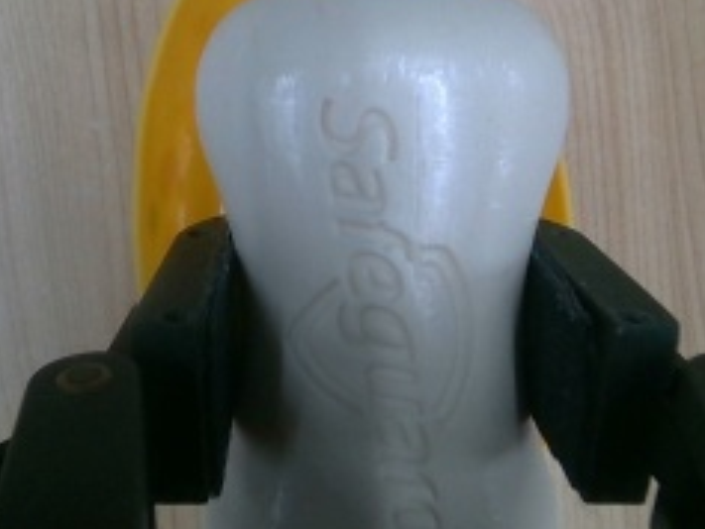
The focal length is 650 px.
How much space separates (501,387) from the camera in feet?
0.253

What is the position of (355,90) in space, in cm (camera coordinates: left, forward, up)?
(0.0, 6.6, 1.8)

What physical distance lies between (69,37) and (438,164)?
0.413 feet

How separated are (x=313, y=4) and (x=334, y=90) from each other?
0.037ft

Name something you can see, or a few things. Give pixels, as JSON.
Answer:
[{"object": "bowl", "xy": [171, 176]}]

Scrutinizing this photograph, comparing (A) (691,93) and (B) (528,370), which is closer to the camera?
(B) (528,370)

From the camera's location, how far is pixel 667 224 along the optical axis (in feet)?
0.573

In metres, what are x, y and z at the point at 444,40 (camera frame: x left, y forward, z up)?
(-0.010, 0.068, 0.024)

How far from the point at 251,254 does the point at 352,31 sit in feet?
0.089

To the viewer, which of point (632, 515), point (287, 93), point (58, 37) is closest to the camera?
point (287, 93)

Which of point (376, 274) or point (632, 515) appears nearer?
point (376, 274)

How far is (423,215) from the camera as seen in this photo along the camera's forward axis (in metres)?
0.069

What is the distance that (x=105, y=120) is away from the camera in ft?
0.519

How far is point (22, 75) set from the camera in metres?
0.155

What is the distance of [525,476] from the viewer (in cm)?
8.1

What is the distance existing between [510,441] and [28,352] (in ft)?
0.441

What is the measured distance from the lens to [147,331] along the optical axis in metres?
0.066

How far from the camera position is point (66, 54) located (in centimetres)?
15.5
